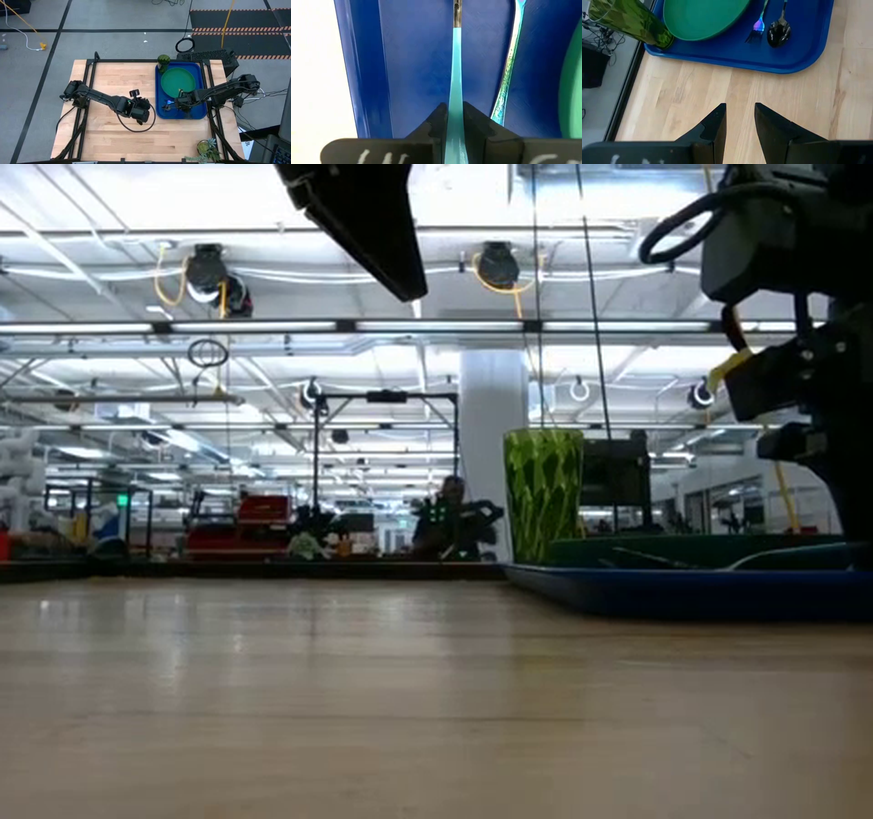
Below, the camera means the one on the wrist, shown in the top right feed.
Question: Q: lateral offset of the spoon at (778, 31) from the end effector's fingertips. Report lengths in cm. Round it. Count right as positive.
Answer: +8

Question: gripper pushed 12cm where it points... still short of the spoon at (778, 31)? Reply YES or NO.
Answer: YES

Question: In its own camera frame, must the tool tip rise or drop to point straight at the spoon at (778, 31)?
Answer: up

